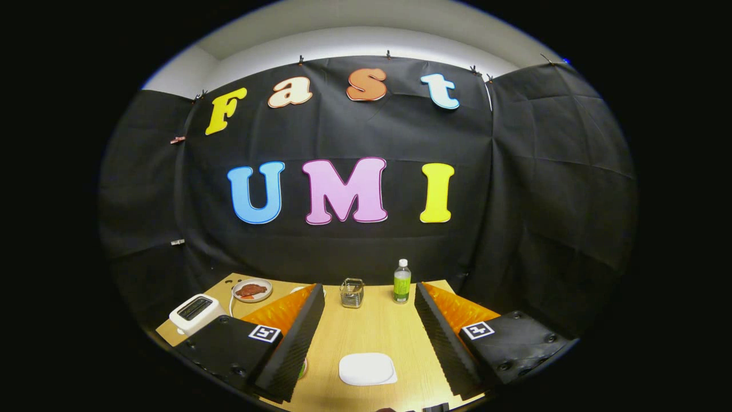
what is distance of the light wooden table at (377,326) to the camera Looks like 49.9 centimetres.
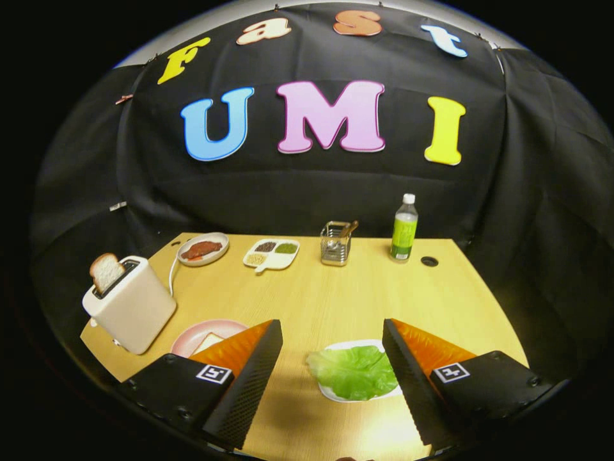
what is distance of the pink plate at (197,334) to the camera Looks like 32.4 centimetres.
